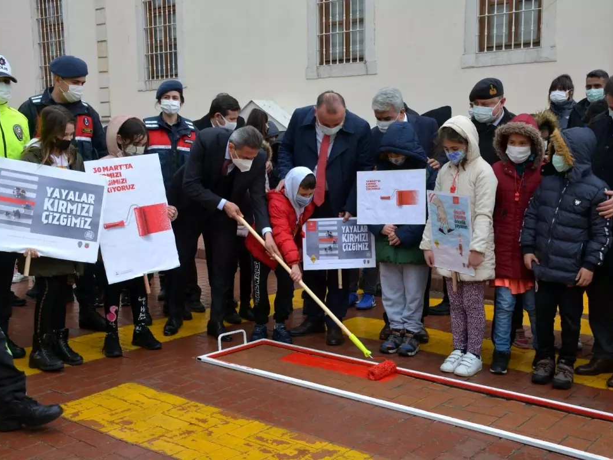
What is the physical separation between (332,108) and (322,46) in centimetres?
740

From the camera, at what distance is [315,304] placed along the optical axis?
6.40m

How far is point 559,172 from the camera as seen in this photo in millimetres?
4806

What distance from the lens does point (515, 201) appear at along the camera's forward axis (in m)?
5.06

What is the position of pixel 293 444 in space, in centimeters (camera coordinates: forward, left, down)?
(389, 7, 123)

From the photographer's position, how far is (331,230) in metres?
5.85

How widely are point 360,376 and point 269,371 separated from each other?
70 cm

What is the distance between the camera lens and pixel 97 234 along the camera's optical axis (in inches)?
203

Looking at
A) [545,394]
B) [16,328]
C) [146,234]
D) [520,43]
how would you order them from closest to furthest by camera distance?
[545,394], [146,234], [16,328], [520,43]

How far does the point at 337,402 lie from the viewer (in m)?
4.51

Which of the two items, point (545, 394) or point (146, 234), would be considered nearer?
point (545, 394)

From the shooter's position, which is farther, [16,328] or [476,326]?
[16,328]

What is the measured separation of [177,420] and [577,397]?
106 inches

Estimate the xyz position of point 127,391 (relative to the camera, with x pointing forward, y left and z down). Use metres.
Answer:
(4.82, 1.27, 1.14)

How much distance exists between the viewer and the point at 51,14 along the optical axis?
17944 mm

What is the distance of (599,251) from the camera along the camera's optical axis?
4.65m

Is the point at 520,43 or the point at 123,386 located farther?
the point at 520,43

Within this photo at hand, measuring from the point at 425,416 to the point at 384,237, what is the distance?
187 cm

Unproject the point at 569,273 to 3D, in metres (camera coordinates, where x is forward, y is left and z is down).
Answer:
(4.72, -1.84, 0.30)

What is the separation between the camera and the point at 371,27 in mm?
11801

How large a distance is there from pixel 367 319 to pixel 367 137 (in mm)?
1990

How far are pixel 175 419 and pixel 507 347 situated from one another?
2.55 m

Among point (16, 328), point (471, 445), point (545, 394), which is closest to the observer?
point (471, 445)
